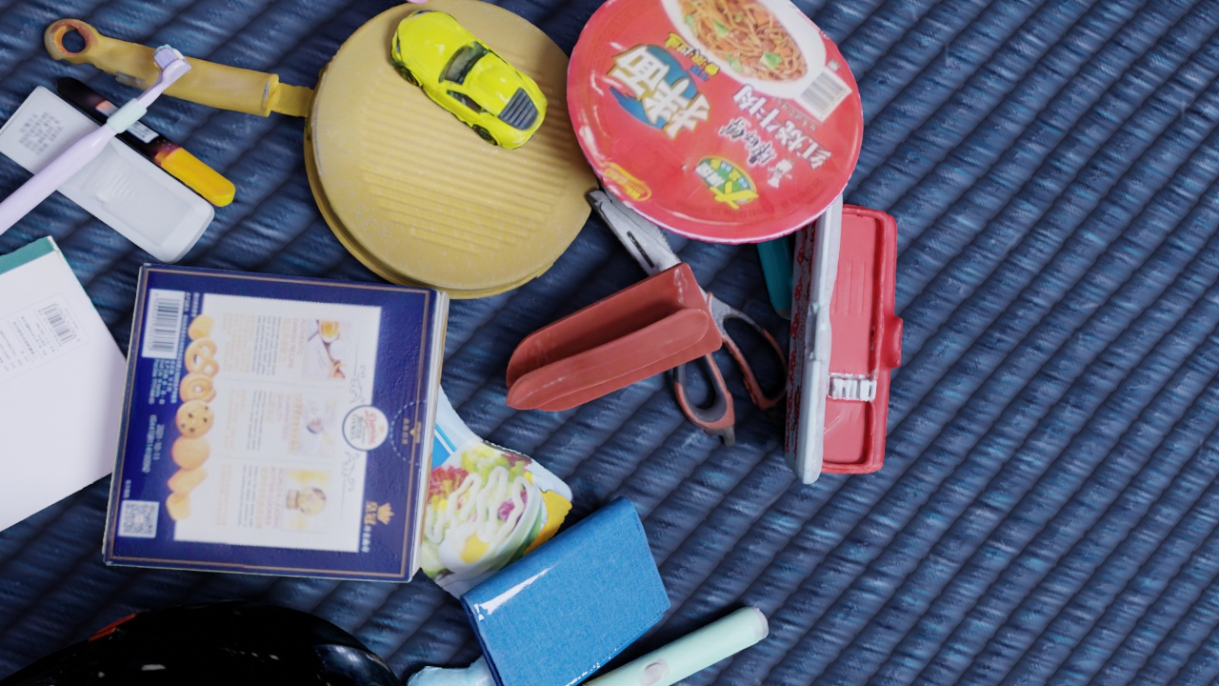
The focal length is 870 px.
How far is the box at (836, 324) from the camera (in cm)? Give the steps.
Opposite edges: (853, 205), (838, 473)
Actual span across the view ≈ 19.3 cm
Span in pixels = √((853 - 838)² + (473 - 205)²) = 268 px
Depth = focal length × actual span / span in pixels = 870 × 19.3 / 268 = 62.7 cm
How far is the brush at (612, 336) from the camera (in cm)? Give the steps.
Opposite edges: (506, 385), (706, 304)
Actual span across the view ≈ 14.3 cm
Span in pixels = √((706 - 506)² + (385 - 304)²) = 216 px
Depth = focal length × actual span / span in pixels = 870 × 14.3 / 216 = 57.6 cm
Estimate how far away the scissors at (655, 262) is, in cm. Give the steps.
Opposite edges: (587, 201), (784, 398)
Actual span across the view ≈ 19.8 cm
Span in pixels = √((784 - 587)² + (398 - 201)²) = 279 px
Depth = focal length × actual span / span in pixels = 870 × 19.8 / 279 = 61.7 cm
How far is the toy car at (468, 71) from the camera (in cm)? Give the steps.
Opposite edges: (398, 24), (536, 132)
Actual span across the view ≈ 11.0 cm
Span in pixels = √((536 - 398)² + (132 - 24)²) = 175 px
Depth = focal length × actual span / span in pixels = 870 × 11.0 / 175 = 54.7 cm
